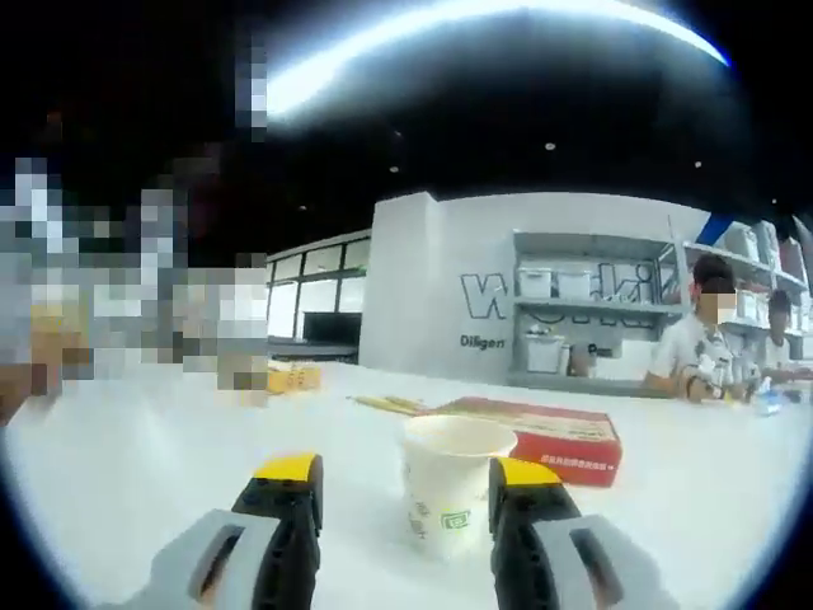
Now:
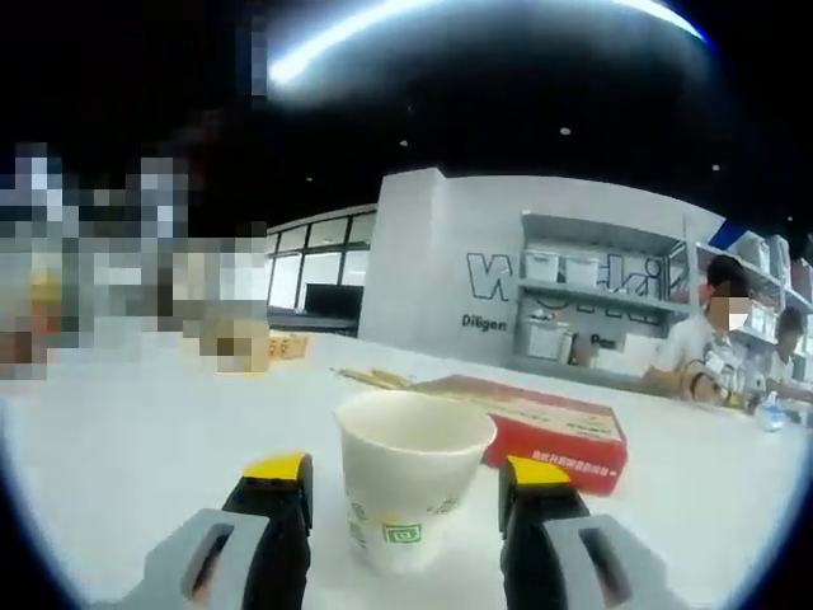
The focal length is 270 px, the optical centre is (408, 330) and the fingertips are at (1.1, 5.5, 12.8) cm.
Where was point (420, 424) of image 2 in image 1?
[465, 436]
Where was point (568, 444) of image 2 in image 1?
[570, 447]
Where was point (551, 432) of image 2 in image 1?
[556, 439]
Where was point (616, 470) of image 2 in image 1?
[613, 465]
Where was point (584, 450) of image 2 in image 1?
[584, 451]
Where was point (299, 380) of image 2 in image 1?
[317, 410]
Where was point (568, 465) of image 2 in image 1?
[571, 465]
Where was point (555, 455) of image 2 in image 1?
[560, 457]
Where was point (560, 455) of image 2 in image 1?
[564, 457]
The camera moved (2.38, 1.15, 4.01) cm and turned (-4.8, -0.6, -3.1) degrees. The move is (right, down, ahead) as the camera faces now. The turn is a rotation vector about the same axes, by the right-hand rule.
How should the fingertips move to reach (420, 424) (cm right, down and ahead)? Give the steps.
Match in image 1: (465, 436)
Lens distortion: too large to triangulate
Depth ≈ 12.2 cm
Right of the camera ≈ 0.6 cm
Down from the camera ≈ 4.4 cm
From the fingertips = (right, down, depth) - fingertips = (0.6, 4.4, 12.2) - (1.1, 5.5, 12.8) = (-0.5, -1.1, -0.6) cm
Between the fingers? maybe
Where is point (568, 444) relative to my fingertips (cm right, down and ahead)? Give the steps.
Match in image 1: (570, 447)
Lens distortion: too large to triangulate
Depth ≈ 17.0 cm
Right of the camera ≈ 12.5 cm
Down from the camera ≈ 8.9 cm
From the fingertips = (right, down, depth) - fingertips = (12.5, 8.9, 17.0) - (1.1, 5.5, 12.8) = (11.4, 3.4, 4.2) cm
Between the fingers? no
